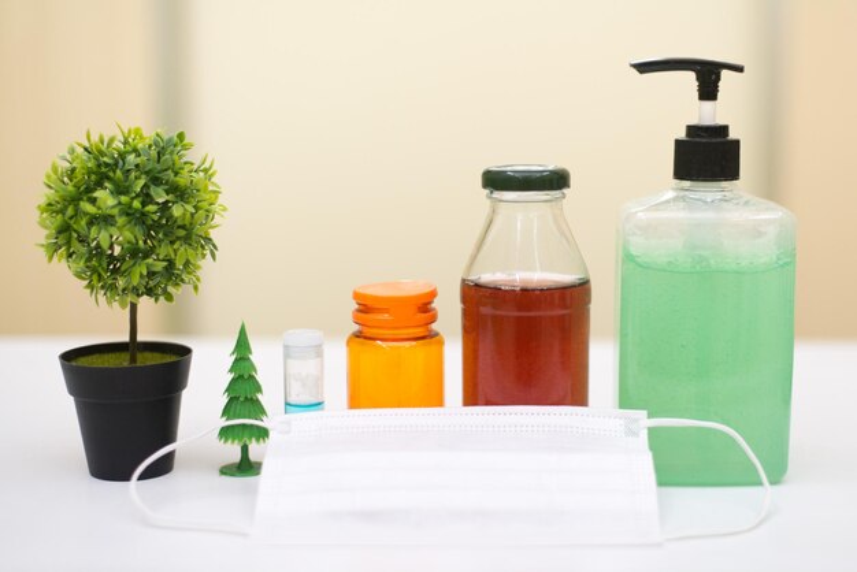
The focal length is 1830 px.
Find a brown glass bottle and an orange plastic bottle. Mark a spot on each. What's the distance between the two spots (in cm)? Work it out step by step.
Brown glass bottle: at (525, 297), depth ≈ 86.1 cm
Orange plastic bottle: at (394, 348), depth ≈ 87.6 cm
Offset across the image ≈ 6.6 cm
Depth offset = 87.6 - 86.1 = 1.5 cm
Total distance = sqrt(offset across the image^2 + depth offset^2) = sqrt(6.6^2 + 1.5^2) = 6.8 cm
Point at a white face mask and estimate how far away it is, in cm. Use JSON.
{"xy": [459, 478], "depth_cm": 81.7}
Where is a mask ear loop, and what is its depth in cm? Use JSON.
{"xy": [186, 522], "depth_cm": 81.4}
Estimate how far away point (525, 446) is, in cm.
83.4
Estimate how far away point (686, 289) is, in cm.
84.6
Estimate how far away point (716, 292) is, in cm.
84.5
